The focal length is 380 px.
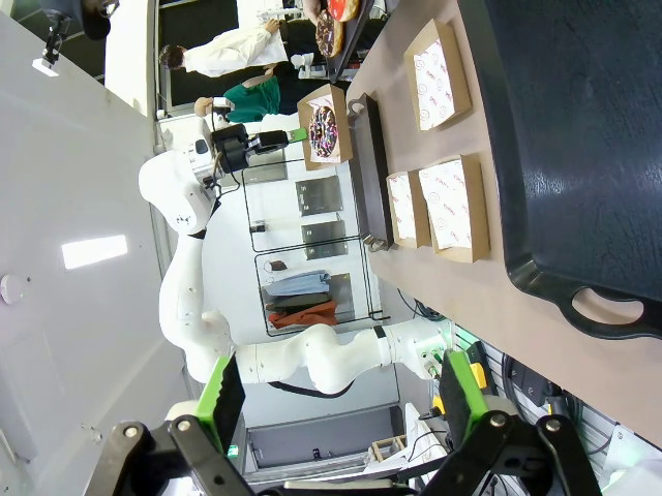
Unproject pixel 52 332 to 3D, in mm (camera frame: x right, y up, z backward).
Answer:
(-1755, -468, -1822)

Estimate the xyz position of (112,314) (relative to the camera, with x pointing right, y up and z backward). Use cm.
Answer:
(-185.5, -48.2, -271.1)

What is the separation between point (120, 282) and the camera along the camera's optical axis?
2952 mm

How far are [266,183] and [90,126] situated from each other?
2.14 meters

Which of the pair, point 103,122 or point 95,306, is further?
point 103,122

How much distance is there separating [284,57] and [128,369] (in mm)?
2746

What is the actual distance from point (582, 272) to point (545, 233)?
6.3 centimetres

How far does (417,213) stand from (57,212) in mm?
2508

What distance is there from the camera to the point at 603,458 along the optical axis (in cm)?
39.6

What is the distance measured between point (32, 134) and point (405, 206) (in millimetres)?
2451

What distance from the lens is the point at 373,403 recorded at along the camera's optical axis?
4344 millimetres

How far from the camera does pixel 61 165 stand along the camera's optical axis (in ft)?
7.07

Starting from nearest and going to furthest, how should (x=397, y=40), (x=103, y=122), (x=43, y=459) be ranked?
(x=397, y=40)
(x=43, y=459)
(x=103, y=122)

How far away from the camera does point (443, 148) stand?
1.800 ft

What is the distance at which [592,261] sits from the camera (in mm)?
282

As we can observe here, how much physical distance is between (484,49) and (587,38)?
5.74 inches

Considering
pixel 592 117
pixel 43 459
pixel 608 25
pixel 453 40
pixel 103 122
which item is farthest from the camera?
pixel 103 122

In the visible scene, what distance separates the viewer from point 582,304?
296mm

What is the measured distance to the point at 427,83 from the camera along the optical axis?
0.51 meters

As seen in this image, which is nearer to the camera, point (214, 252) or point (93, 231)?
point (93, 231)

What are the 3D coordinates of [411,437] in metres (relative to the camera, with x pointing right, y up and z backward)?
(0.271, -0.654, -1.231)

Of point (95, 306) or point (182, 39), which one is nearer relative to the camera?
point (95, 306)

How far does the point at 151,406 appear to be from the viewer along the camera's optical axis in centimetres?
304.3
